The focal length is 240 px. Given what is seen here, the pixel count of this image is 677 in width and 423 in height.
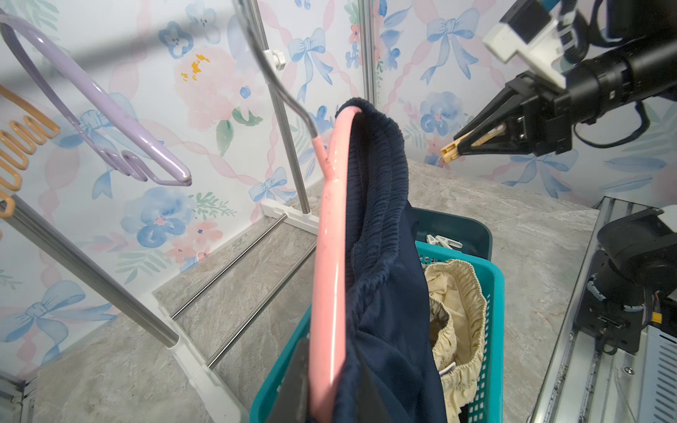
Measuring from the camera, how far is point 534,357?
374 mm

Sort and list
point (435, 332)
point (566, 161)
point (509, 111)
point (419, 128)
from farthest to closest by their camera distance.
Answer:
point (419, 128), point (566, 161), point (435, 332), point (509, 111)

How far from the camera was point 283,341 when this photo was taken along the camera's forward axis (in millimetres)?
454

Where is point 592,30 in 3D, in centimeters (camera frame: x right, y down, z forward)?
(25.7, -17.1, 23.4)

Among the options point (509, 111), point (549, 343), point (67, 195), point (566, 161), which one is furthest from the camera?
point (566, 161)

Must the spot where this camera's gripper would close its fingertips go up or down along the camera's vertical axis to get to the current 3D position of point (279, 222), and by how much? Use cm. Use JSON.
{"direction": "up", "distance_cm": 3.1}

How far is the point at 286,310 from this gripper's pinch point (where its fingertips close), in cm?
44.2

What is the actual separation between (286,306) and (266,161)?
0.432 m

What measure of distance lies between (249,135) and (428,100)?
58.9 centimetres

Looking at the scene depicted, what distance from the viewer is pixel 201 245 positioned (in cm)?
68.3

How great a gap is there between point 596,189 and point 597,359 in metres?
0.452

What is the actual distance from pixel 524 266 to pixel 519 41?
42.6cm

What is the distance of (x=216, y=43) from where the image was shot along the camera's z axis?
1.821ft

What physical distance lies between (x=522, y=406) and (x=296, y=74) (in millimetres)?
847

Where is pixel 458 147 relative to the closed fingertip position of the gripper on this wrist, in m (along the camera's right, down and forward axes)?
(0.165, -0.134, 0.216)

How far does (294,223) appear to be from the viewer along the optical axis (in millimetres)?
701

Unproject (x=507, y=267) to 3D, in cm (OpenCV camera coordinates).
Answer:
(36.7, 10.3, 49.8)

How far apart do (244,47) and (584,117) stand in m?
0.672

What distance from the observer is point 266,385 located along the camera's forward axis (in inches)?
12.02

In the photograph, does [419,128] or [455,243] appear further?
[419,128]

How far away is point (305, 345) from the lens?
87 mm

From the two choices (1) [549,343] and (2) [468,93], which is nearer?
(1) [549,343]

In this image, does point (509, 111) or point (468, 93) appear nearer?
point (509, 111)

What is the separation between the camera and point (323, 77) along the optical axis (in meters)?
0.781

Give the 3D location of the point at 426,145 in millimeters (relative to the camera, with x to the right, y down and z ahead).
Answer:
(347, -244, 884)

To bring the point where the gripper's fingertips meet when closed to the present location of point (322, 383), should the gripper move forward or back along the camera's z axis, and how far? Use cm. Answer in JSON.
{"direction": "back", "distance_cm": 2.8}

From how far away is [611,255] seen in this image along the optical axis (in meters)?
0.365
